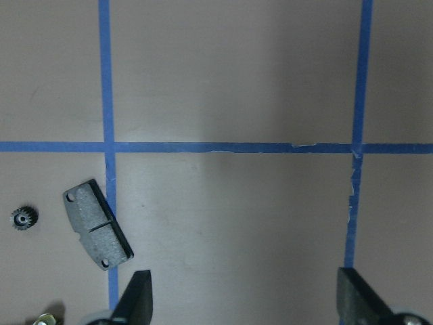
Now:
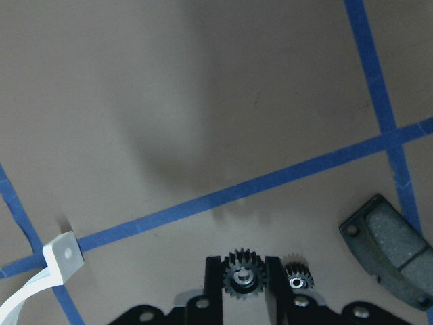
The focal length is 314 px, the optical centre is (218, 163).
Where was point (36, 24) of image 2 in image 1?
out of view
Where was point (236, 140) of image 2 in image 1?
[13, 112]
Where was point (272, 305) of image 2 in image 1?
on the gripper
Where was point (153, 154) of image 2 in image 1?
out of view
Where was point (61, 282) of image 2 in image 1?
out of view
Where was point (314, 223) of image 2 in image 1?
[49, 184]
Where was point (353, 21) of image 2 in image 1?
[102, 68]
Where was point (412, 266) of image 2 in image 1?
[97, 232]
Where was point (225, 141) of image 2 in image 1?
[7, 110]
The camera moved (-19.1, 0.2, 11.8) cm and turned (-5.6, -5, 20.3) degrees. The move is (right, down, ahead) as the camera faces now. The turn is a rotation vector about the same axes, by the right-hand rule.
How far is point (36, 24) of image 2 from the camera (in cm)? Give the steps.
Match in image 1: out of view, so can't triangulate
Estimated depth ≈ 18.3 cm
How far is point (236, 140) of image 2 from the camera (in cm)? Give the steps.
Match in image 1: (13, 112)
Lens distortion: small
Corrected for the turn = (13, 112) rotated by (5.6, 5, -20.3) degrees = (38, 151)
Shift in x = 38 - 236 = -198 px
Pixels from centre = 38 - 218 = -180 px
Depth = (focal length × move right - pixels from centre × move ahead) / shift = (314 × (-19.1) - (-180) × 11.8) / (-198) = (-5997.4 - (-2124)) / (-198) = -3873.4 / (-198) = 19.6 cm
